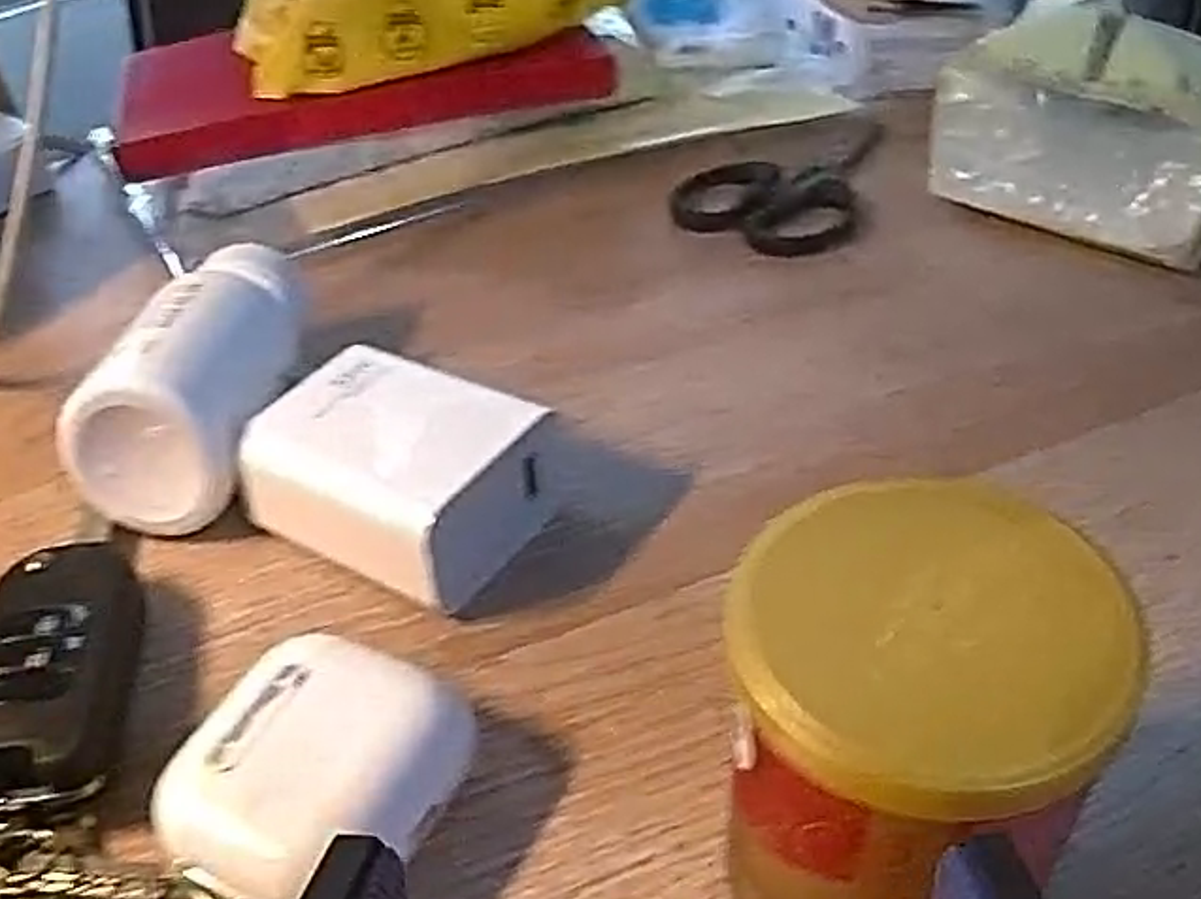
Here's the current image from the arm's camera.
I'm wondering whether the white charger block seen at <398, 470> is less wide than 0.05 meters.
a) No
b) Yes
a)
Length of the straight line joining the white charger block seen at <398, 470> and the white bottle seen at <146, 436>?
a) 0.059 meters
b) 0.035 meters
a)
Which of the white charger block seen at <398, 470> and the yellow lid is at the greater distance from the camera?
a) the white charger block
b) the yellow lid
a)
